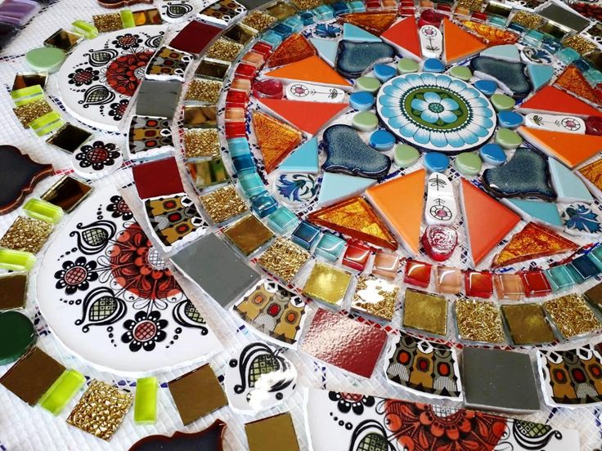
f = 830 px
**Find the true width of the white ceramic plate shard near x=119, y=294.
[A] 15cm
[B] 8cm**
B

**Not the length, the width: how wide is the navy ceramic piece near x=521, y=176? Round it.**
3cm

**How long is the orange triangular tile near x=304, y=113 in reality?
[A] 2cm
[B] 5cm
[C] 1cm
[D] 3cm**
B

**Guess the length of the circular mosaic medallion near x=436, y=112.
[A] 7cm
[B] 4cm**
A

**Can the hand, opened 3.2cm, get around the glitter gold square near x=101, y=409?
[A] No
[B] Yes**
B

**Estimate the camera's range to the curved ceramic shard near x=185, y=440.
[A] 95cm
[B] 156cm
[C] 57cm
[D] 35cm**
D

